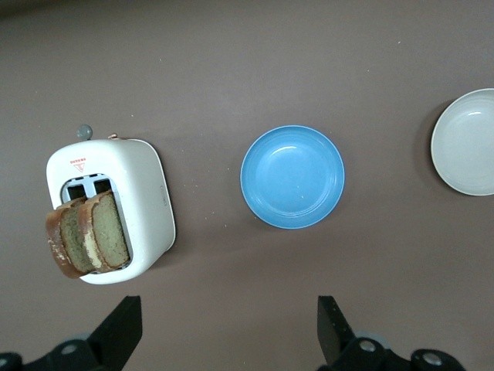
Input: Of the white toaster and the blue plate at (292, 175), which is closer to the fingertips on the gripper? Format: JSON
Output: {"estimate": "white toaster"}
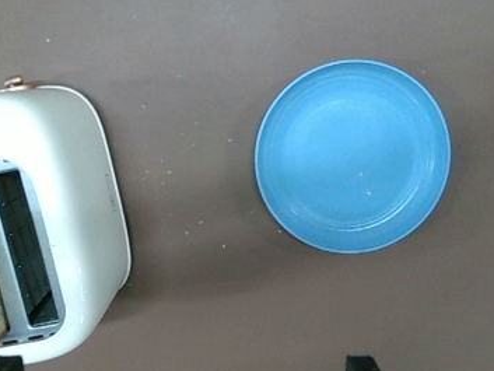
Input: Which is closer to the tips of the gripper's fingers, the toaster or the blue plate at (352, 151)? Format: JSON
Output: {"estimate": "toaster"}
